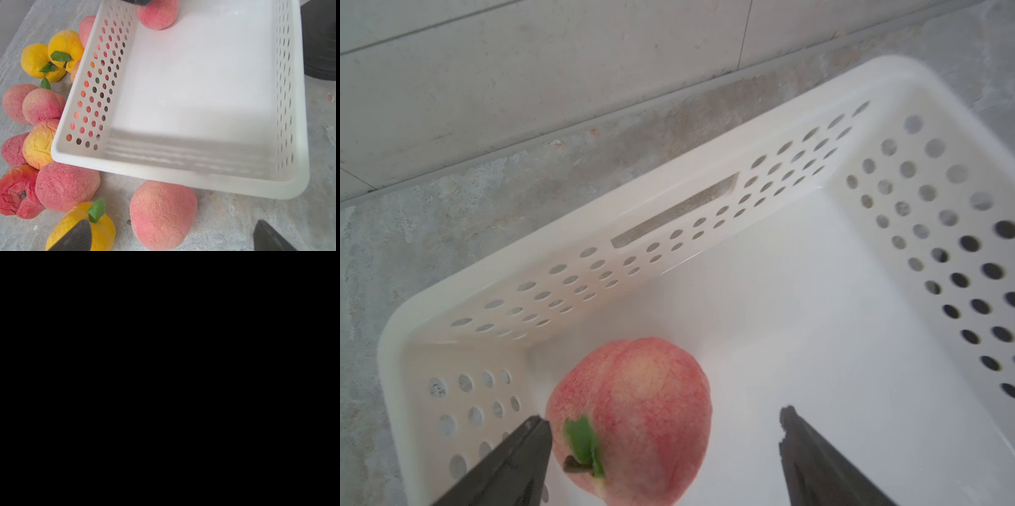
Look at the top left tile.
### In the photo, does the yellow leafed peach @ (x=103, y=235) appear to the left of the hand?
Yes

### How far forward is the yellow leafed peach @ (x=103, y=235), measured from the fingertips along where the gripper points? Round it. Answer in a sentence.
The fingertips would come level with the yellow leafed peach @ (x=103, y=235) after a forward move of 0.07m.

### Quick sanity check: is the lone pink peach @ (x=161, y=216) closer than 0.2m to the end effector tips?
Yes

